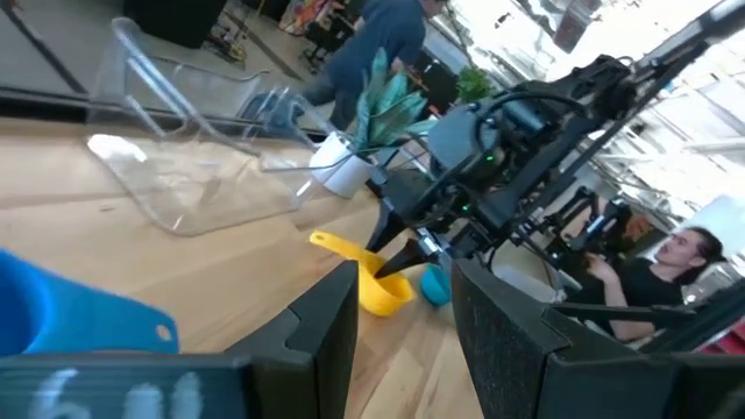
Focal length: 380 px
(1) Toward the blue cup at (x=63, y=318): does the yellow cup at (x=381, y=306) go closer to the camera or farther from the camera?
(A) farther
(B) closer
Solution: B
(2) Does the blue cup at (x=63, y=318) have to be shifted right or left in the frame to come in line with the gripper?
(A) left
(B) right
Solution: B
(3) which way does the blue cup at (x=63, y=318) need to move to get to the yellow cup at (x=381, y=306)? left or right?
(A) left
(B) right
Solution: B
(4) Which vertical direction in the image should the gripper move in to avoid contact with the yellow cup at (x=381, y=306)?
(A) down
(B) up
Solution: B
